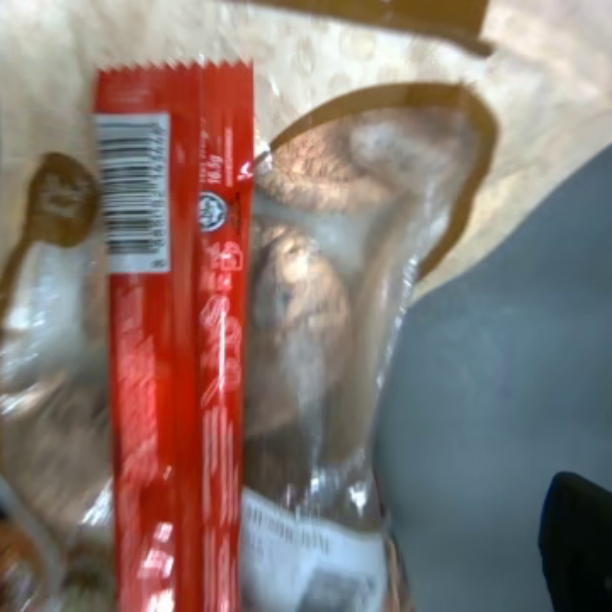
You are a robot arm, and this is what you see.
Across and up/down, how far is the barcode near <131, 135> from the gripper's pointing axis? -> The sideways and vertical offset from the gripper's axis to the barcode near <131, 135> is 1in to the left and 2in up.
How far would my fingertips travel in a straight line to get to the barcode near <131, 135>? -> From the end effector fingertips to the barcode near <131, 135> it is 3in.
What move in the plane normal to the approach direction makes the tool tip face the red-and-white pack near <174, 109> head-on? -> The lateral and vertical move bringing the gripper in line with the red-and-white pack near <174, 109> is 1in to the left and 2in up.
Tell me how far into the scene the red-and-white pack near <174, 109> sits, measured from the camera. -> Judging by eye, the red-and-white pack near <174, 109> is 4in from the camera.
